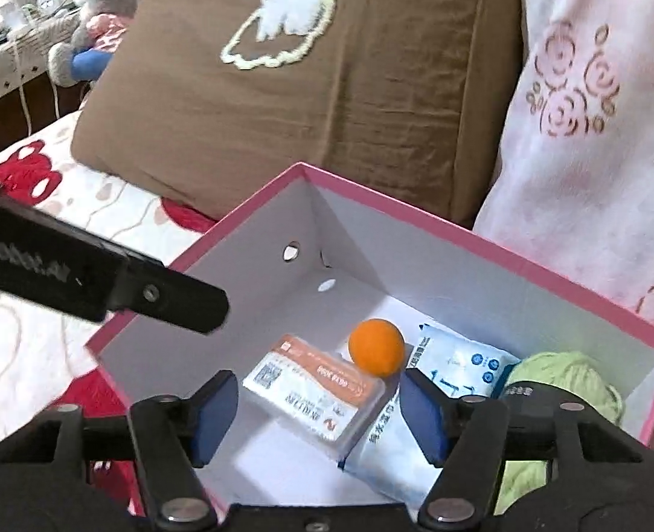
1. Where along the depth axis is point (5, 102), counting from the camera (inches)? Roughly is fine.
Roughly 39 inches
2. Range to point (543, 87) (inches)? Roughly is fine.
Roughly 9 inches
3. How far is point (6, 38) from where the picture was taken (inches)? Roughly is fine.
Roughly 37 inches
